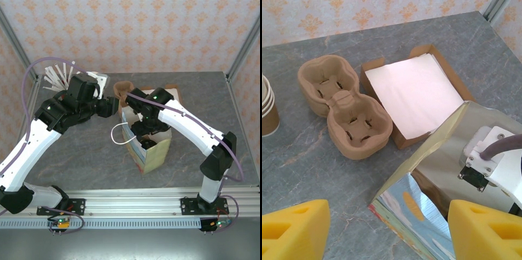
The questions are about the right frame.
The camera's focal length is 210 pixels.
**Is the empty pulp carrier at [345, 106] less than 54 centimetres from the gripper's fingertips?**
Yes

